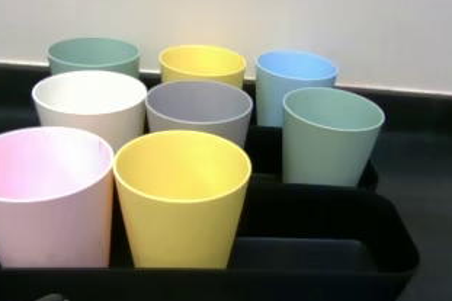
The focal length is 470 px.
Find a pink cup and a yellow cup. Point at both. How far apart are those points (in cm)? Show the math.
Pink cup: pixel (34, 173), depth: about 26.8 cm
Yellow cup: pixel (183, 169), depth: about 29.0 cm
Gap across the image: about 8.1 cm
Depth gap = 29.0 - 26.8 = 2.2 cm
Distance = sqrt(gap across the image^2 + depth gap^2) = sqrt(8.1^2 + 2.2^2) = 8.4 cm
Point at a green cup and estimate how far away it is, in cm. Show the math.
Pixel: (337, 131)
Edge pixels: (284, 136), (377, 136)
Size in pixels = 377 - 284 = 93 px
Actual size: about 6.5 cm
Distance from the camera = focal length * actual size / size in pixels = 470 * 6.5 / 93 = 32.8 cm
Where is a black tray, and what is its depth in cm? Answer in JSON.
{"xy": [324, 259], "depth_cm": 33.1}
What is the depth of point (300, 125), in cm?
32.4
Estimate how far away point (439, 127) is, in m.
0.52
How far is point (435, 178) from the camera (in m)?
0.45
